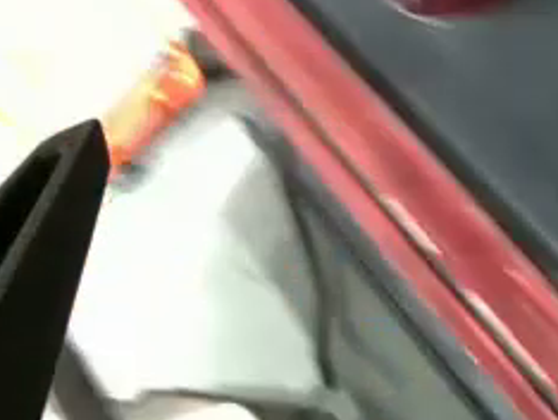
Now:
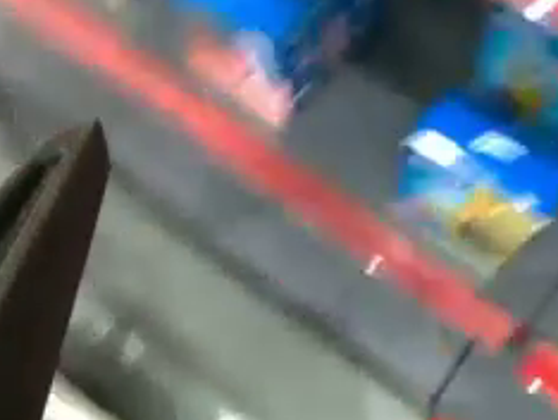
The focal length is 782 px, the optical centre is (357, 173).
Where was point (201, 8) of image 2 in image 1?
hidden
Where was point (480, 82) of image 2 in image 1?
out of view
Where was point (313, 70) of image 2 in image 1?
out of view
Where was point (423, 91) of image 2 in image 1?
out of view
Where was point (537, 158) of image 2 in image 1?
out of view
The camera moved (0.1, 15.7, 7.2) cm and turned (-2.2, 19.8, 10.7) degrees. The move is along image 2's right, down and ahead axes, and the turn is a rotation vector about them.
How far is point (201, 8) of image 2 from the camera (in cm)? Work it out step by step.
Match in image 1: hidden, so can't triangulate
Estimated depth ≈ 49.3 cm
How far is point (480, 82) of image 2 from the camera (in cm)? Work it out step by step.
Match in image 1: out of view, so can't triangulate
Estimated depth ≈ 52.7 cm
